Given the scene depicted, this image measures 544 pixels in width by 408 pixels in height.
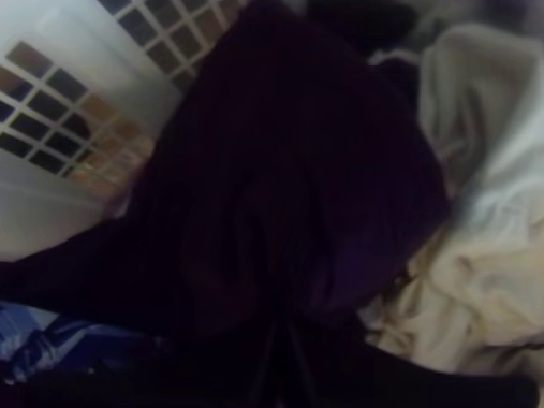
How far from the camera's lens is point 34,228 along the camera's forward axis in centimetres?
27.8

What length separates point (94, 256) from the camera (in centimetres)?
24.8

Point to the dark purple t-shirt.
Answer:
(290, 165)

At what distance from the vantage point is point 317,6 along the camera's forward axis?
0.891 ft

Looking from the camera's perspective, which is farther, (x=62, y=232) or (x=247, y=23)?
(x=62, y=232)

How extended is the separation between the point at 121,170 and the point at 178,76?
10.8 cm

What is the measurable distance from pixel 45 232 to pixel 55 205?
1.02 inches

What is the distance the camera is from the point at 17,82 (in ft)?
0.614

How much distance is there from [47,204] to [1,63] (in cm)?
14.9

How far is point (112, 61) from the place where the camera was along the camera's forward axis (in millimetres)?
228

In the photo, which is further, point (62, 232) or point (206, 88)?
point (62, 232)

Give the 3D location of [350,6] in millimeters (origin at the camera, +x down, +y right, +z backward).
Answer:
(-163, 63, -270)

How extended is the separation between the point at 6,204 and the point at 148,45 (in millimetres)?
172

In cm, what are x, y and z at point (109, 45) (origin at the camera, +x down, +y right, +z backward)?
(-10.7, -10.8, -21.6)

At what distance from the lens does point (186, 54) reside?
26.5 cm

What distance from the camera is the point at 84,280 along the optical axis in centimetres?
22.9

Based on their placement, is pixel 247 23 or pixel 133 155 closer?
pixel 247 23

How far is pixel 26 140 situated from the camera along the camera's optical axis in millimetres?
230
